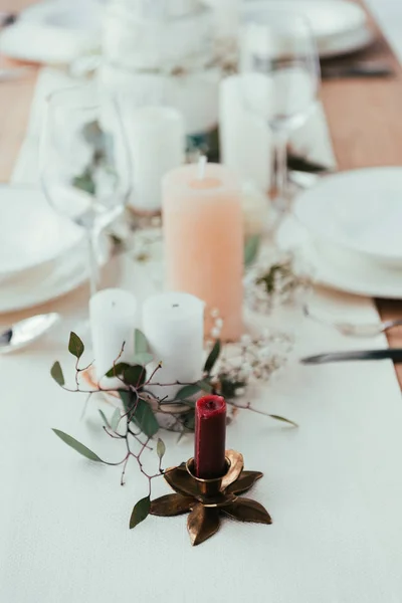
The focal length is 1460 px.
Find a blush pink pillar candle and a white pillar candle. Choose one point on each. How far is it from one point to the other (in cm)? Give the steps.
Blush pink pillar candle: at (206, 241), depth: about 129.7 cm
White pillar candle: at (245, 130), depth: about 166.4 cm
Offset across the image: about 15.0 cm
Depth offset = 166.4 - 129.7 = 36.7 cm
Straight-line distance = sqrt(offset across the image^2 + depth offset^2) = sqrt(15.0^2 + 36.7^2) = 39.6 cm
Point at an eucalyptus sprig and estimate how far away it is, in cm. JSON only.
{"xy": [149, 406], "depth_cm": 116.6}
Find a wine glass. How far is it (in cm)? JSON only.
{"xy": [85, 161], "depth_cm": 142.4}
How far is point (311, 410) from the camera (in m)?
1.222
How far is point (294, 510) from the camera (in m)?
1.096
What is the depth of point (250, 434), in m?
1.189
